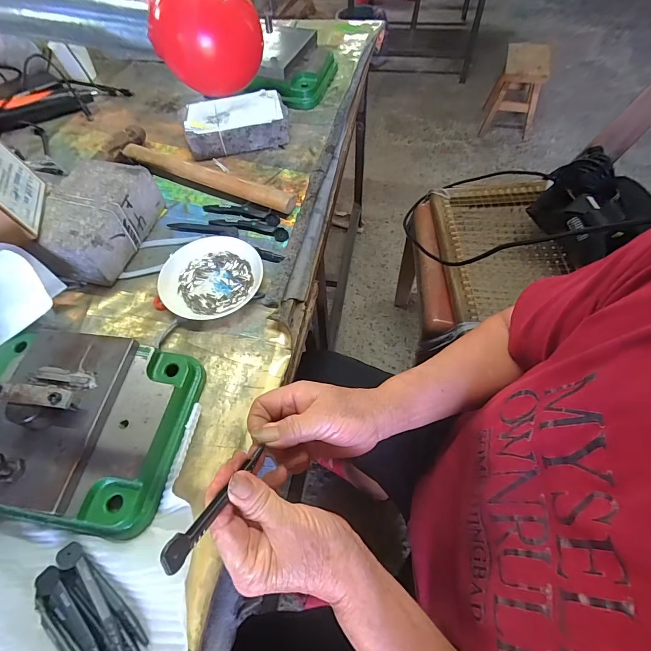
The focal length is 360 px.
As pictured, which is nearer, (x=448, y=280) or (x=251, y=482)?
(x=251, y=482)

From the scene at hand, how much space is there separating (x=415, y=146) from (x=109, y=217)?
122.6 cm

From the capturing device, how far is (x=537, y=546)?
22.1cm

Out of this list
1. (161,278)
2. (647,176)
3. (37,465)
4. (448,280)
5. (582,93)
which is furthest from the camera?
(582,93)

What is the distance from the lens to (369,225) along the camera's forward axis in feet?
3.949

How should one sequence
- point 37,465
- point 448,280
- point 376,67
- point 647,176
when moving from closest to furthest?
point 37,465
point 448,280
point 647,176
point 376,67

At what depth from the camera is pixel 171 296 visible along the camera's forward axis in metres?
0.427

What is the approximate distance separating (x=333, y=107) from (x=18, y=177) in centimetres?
46.4

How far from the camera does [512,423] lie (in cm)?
26.9

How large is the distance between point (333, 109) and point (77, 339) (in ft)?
1.733

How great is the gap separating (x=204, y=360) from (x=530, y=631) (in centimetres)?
33.3

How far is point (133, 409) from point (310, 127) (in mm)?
499

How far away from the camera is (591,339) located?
22.6 centimetres

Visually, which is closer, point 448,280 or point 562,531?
point 562,531

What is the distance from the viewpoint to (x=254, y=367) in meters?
0.379

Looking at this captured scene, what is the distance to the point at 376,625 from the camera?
226mm

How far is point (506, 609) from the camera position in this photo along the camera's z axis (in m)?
0.222

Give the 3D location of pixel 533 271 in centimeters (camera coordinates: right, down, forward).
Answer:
(35.5, -9.1, 61.9)

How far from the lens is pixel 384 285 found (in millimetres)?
1073

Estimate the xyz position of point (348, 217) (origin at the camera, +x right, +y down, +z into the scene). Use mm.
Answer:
(76, -362, 1222)

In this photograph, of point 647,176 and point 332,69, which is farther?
point 647,176

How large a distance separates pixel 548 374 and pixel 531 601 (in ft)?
0.450

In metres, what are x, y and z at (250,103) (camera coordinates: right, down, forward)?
(-0.115, -0.341, 0.558)
